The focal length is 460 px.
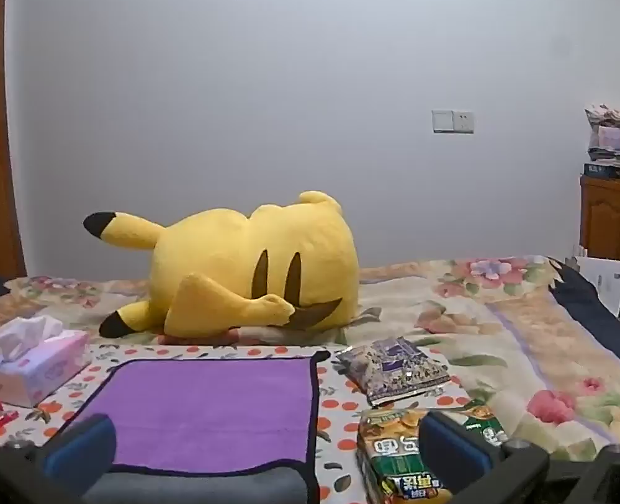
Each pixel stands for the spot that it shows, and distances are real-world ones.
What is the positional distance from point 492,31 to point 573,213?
848mm

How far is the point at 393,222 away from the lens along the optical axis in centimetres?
186.1

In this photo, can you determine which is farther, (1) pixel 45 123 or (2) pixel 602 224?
(1) pixel 45 123

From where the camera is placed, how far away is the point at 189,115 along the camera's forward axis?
1.82 metres

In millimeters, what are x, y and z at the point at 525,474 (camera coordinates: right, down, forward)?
(40, 39, 70)

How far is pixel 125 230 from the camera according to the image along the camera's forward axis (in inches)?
32.26

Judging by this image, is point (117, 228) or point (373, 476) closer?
point (373, 476)

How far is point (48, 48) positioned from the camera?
5.817 feet

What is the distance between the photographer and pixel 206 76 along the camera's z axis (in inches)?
70.31

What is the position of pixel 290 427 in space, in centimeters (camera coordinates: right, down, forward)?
(-2.0, 18.9, 47.2)

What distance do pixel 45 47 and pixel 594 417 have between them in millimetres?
2378

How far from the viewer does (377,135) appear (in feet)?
5.91

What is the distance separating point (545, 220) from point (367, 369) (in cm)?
159.8

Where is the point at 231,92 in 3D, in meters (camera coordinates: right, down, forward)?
(-0.308, -0.663, 1.795)

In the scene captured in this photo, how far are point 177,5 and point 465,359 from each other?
1813mm

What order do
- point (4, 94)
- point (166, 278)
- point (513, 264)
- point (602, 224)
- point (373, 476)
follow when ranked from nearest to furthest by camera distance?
1. point (373, 476)
2. point (166, 278)
3. point (513, 264)
4. point (602, 224)
5. point (4, 94)

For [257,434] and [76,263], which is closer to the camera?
[257,434]

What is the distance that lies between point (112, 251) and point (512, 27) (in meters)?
2.03

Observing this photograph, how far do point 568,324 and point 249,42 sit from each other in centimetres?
157.4

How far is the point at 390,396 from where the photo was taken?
53.1 cm

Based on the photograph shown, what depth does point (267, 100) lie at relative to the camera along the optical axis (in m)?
1.80

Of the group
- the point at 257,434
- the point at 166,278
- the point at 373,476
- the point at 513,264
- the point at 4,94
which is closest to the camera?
the point at 373,476

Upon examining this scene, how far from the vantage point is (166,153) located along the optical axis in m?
1.85
